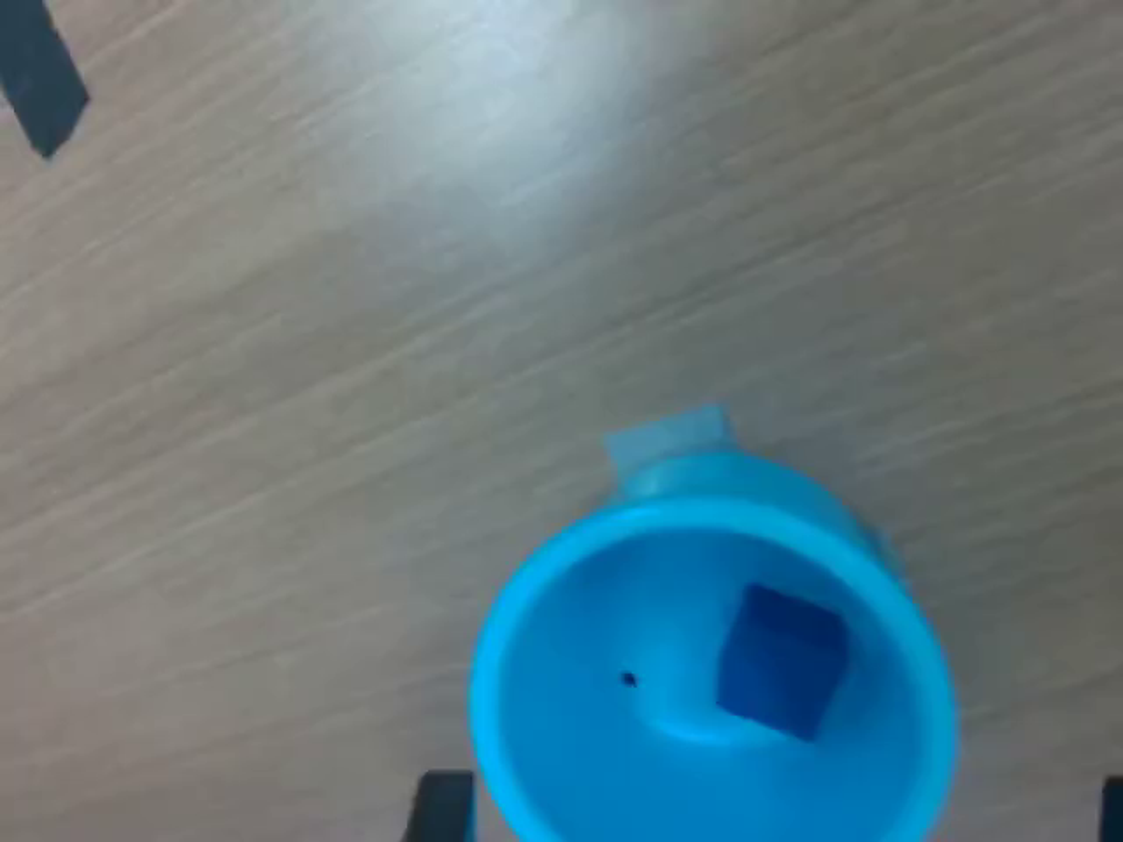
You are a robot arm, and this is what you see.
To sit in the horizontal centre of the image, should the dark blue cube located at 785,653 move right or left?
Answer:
Left
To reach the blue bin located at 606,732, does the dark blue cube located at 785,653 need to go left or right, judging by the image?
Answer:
Left
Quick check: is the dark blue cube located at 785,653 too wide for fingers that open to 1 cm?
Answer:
Yes
